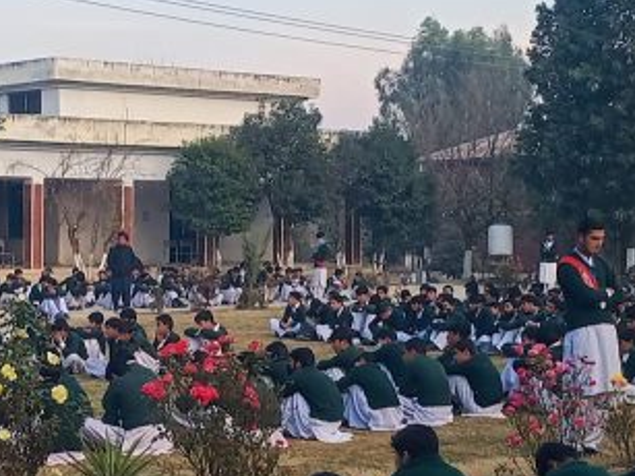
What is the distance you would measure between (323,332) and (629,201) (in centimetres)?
1358

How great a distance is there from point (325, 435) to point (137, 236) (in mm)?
31091

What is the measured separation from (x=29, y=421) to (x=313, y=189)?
3320cm

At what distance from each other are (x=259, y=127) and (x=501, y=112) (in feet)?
49.9

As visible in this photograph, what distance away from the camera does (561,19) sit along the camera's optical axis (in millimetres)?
37161

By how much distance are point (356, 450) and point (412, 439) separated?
613 centimetres

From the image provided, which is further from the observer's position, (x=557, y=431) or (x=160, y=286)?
(x=160, y=286)

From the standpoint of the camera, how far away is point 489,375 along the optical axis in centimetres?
1611

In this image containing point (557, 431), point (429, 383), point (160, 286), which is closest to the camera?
point (557, 431)

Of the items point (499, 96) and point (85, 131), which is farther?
point (499, 96)

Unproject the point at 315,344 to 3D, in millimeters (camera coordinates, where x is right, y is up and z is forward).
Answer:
(-45, -1671, 24407)

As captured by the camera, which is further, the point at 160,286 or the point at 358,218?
the point at 358,218

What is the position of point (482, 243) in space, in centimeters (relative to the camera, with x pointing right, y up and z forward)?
(439, -15, 4224)

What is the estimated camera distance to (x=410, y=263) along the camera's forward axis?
43702 mm

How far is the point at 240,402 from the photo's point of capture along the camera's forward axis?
9273mm

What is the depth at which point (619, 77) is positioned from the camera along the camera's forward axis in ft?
118

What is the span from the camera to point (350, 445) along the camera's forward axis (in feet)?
45.8

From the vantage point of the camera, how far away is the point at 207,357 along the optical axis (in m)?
9.72

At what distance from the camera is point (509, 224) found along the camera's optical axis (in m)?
41.2

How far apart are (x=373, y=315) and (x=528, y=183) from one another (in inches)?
556

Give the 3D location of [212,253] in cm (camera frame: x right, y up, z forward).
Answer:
(-300, -44, 4386)

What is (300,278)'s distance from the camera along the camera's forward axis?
107 feet

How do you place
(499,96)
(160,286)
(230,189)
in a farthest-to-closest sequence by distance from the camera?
(499,96) > (230,189) > (160,286)
